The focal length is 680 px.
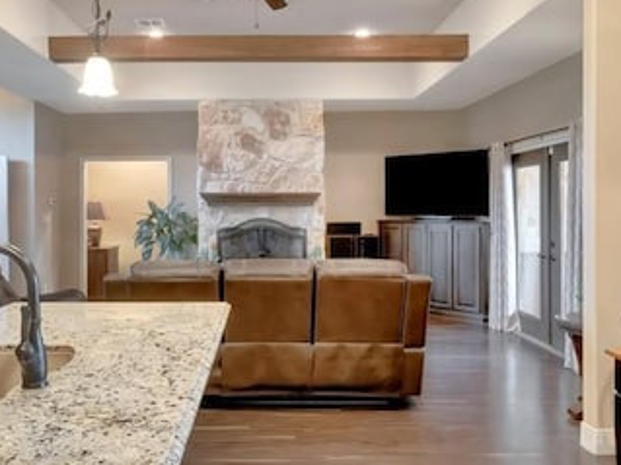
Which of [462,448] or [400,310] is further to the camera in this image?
[400,310]

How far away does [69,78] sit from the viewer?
6811 millimetres

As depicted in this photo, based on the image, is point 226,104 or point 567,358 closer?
point 567,358

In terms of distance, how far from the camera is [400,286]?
15.7ft

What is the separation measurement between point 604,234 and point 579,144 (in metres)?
2.56

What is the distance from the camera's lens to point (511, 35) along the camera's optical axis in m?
5.57

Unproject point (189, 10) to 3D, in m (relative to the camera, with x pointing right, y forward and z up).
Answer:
(-1.12, 6.34, 2.02)

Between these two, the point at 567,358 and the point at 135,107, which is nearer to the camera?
the point at 567,358

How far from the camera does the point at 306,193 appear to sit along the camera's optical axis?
858 cm

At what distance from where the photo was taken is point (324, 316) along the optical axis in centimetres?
477

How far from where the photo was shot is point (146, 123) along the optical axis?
30.2 ft

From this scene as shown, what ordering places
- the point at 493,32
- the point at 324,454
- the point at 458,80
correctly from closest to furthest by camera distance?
the point at 324,454, the point at 493,32, the point at 458,80

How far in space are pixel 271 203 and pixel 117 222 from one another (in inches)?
192

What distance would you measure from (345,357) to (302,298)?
511 mm

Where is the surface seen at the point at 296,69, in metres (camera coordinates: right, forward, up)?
(-0.18, 8.43, 1.96)

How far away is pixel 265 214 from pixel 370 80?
2.07 m

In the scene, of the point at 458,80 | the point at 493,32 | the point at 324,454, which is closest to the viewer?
the point at 324,454

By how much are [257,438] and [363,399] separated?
113 cm

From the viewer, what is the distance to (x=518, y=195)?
7908 millimetres

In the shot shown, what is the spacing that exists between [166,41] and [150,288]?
275cm

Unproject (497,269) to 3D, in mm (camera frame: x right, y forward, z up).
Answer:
(2140, 8079, -442)

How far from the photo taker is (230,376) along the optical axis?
4735 mm

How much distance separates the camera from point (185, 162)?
30.3 ft
